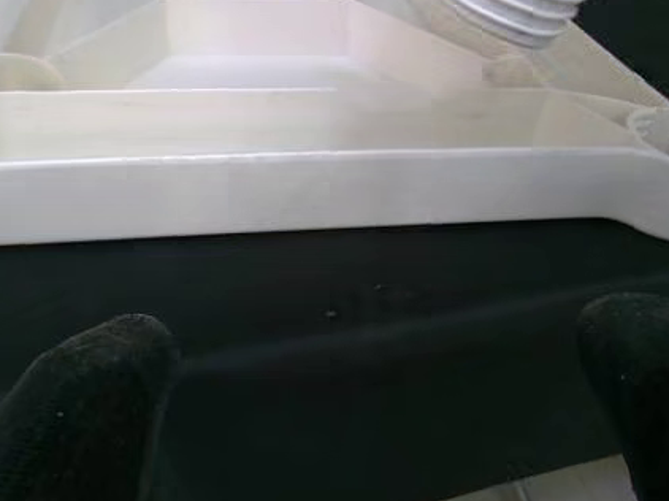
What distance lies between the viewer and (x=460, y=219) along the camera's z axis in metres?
0.226

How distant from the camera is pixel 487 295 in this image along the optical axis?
20.8 cm

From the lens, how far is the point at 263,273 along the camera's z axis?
0.652ft

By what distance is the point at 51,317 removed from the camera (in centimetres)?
17.4

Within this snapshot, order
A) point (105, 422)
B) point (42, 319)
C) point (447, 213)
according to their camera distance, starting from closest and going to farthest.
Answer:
point (105, 422), point (42, 319), point (447, 213)

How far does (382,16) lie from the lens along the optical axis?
28.7 cm

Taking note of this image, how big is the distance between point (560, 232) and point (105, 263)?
0.160m

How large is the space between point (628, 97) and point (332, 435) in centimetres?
17.4

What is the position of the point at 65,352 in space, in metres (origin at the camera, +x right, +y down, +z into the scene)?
(-0.032, 0.012, 0.077)

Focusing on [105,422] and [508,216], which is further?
[508,216]

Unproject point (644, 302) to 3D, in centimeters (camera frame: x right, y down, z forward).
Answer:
(4.4, 0.7, 9.0)

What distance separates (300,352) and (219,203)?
5.1cm

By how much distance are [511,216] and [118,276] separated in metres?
0.135

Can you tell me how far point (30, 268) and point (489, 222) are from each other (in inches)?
6.05

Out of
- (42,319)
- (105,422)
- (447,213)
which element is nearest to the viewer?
(105,422)

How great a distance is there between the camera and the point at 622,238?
244mm

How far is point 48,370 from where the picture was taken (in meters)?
0.072

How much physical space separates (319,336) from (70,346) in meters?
0.112

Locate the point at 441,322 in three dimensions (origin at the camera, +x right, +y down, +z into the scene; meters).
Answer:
(0.033, 0.022, 0.199)

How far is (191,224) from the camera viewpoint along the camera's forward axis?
0.197m

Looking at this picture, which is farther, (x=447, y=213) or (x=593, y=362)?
(x=447, y=213)

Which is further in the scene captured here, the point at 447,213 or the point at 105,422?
the point at 447,213

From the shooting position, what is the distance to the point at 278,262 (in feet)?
0.667
